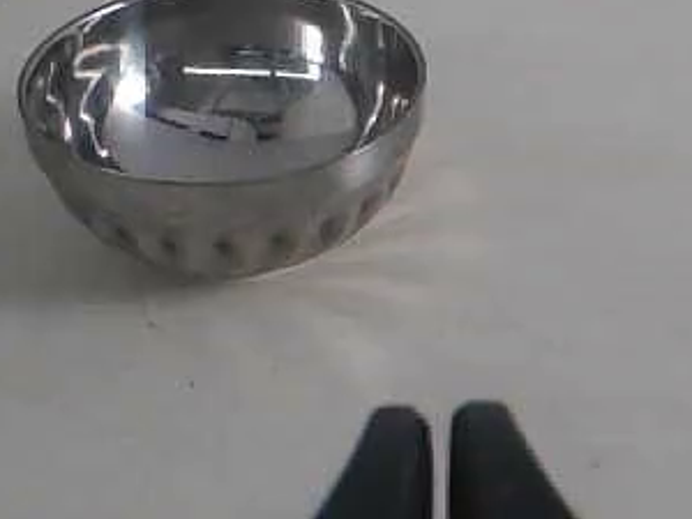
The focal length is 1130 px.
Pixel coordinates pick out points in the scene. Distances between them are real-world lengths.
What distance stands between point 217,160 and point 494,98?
141mm

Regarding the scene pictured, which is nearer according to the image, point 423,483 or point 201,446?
point 423,483

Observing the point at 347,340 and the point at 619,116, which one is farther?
the point at 619,116

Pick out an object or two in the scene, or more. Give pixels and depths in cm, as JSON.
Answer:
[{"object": "ribbed steel bowl", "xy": [220, 125], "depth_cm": 43.6}]

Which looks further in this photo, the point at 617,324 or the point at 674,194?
the point at 674,194

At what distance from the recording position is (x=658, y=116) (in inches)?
19.21

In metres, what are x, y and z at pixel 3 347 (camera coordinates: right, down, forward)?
(-0.109, 0.028, 0.382)

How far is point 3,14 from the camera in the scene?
56.5 centimetres

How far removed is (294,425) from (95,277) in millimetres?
101

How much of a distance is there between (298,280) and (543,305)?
86mm

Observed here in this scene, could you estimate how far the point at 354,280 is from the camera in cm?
40.3

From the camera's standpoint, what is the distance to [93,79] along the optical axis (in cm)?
42.2

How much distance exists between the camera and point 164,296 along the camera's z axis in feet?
1.308

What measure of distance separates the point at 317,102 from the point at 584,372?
149 mm

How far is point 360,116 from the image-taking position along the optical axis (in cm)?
42.5

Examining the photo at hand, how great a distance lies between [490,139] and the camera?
474 millimetres

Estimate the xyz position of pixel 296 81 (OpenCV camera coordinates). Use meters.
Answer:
(-0.019, -0.069, 0.439)

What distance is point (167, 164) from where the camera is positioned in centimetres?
42.3
